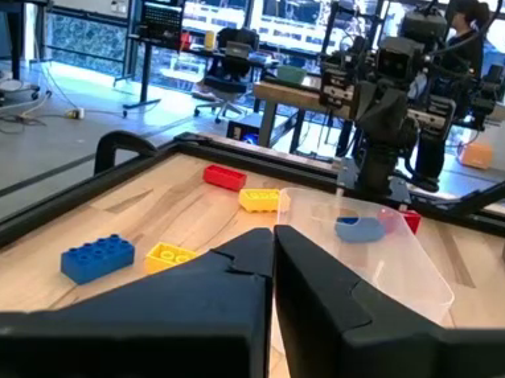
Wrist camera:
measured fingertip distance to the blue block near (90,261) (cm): 33.5
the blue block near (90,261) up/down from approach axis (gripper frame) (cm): 16.3 down
